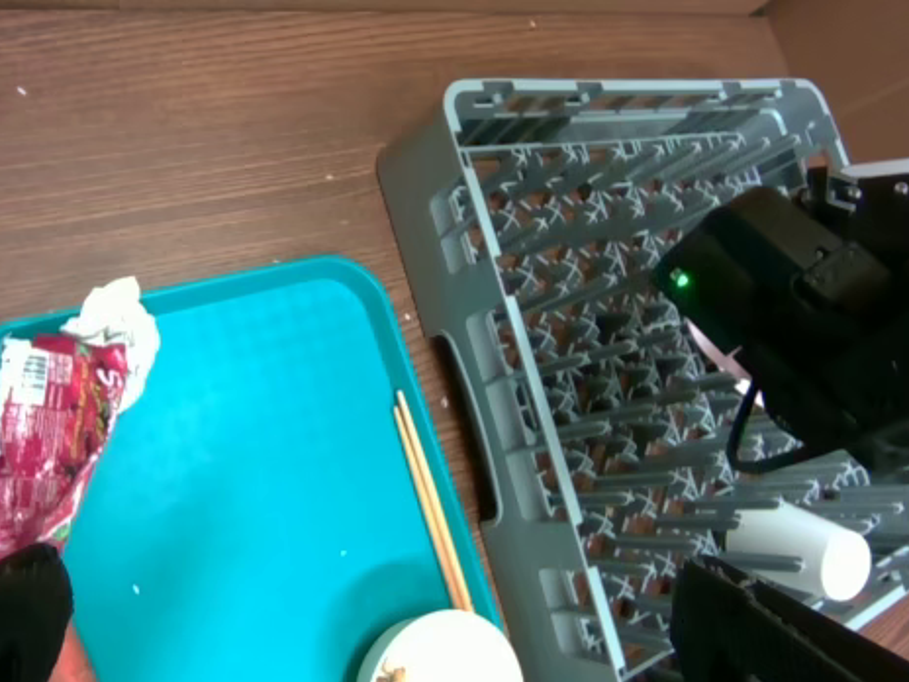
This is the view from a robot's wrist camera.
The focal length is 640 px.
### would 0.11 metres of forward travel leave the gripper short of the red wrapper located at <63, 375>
yes

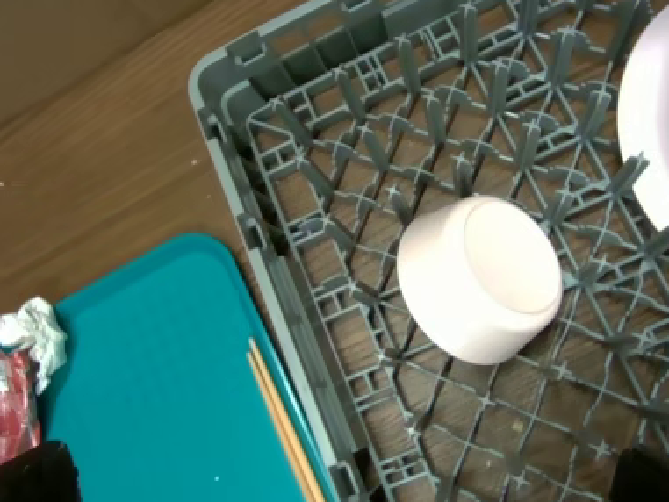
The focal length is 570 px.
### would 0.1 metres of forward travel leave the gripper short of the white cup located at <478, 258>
yes

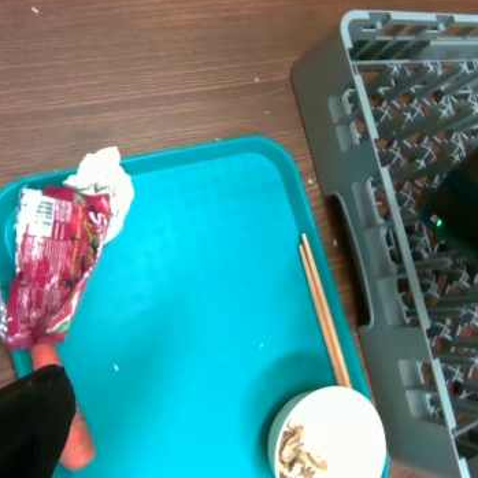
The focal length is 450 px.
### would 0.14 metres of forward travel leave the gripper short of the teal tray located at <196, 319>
yes

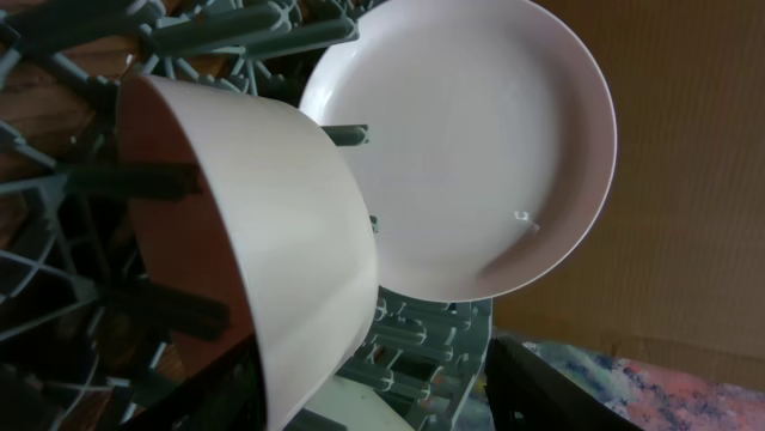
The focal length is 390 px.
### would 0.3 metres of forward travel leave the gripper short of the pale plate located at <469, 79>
no

